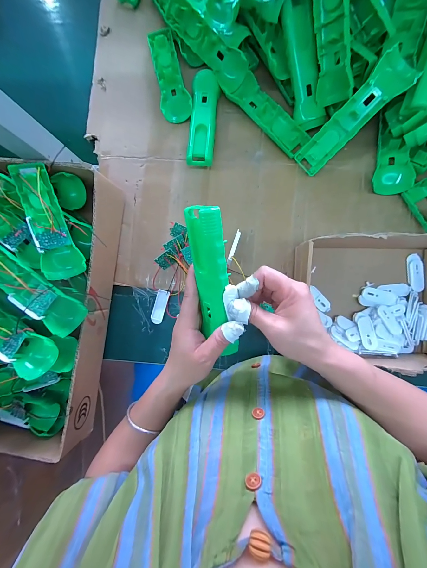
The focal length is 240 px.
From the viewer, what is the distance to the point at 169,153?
16.27 inches

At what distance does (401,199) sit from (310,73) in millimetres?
237

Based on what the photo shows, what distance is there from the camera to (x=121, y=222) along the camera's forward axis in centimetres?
40.4

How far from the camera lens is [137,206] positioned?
1.342ft

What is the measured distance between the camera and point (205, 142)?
14.89 inches

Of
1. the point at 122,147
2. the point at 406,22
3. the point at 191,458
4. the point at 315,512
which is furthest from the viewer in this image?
the point at 122,147

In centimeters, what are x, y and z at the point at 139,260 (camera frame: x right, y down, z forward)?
(-12.8, -4.2, 41.2)

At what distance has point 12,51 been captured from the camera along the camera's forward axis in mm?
859

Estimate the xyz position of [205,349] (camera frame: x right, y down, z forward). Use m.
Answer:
(-0.008, 0.067, 0.247)

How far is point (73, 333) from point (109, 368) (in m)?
0.525

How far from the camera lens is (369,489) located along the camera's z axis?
174 mm

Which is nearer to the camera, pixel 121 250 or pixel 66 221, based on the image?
pixel 66 221

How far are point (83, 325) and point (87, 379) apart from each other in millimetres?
88

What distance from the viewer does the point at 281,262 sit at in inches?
15.34

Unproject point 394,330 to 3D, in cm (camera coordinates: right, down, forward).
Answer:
(27.0, 6.9, 35.7)

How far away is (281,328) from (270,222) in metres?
0.227

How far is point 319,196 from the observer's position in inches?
15.20

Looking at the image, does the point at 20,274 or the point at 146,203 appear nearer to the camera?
the point at 20,274

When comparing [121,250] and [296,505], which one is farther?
[121,250]

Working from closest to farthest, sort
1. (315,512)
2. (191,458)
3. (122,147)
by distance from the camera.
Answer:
1. (315,512)
2. (191,458)
3. (122,147)

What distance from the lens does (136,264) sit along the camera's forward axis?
41.2 cm

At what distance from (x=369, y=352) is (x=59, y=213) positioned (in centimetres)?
49.1

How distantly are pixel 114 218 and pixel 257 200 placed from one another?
23.6cm
